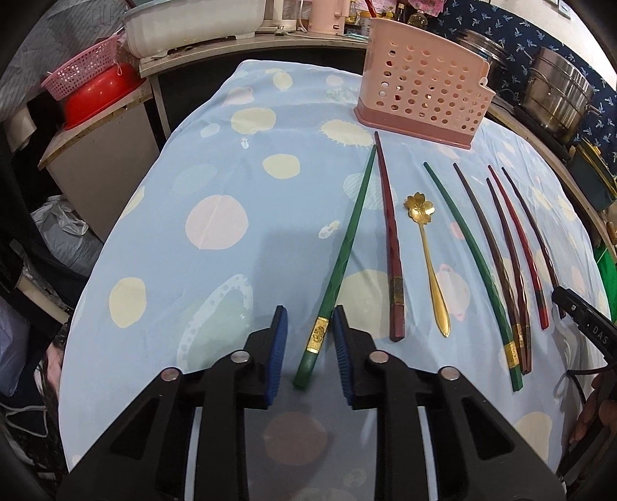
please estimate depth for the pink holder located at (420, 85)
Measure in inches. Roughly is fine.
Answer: 8
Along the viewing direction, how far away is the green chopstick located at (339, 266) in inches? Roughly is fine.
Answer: 6
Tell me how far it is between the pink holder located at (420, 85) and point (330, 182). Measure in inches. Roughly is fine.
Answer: 7
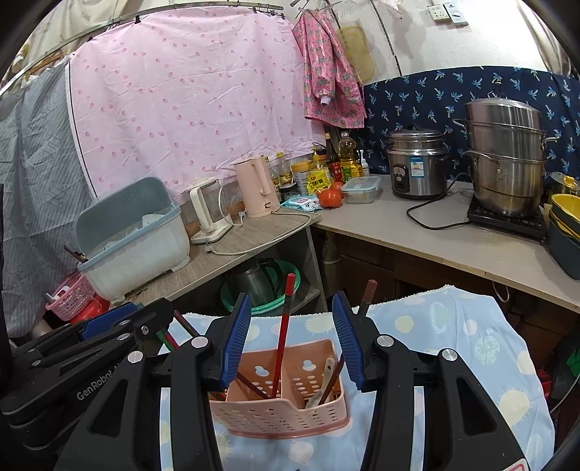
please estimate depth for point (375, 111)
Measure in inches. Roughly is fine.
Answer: 39
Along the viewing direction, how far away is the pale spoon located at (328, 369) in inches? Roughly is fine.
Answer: 9
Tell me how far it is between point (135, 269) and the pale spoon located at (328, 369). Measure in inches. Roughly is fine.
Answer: 25
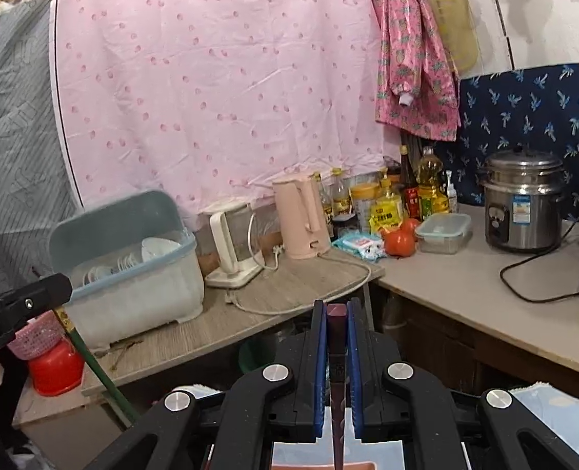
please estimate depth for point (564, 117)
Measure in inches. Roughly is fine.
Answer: 25
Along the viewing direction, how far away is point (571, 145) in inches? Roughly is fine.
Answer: 26
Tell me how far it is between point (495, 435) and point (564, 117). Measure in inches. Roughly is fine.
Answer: 42
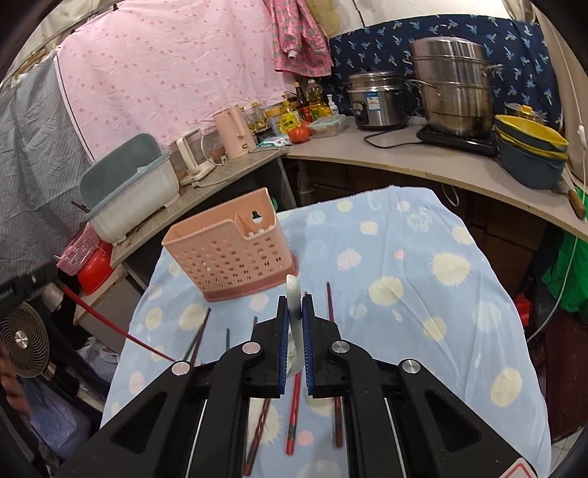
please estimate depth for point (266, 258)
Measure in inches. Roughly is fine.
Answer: 14
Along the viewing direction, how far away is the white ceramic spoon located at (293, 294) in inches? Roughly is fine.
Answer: 4
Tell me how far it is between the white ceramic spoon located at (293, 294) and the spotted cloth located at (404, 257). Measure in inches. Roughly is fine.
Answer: 11
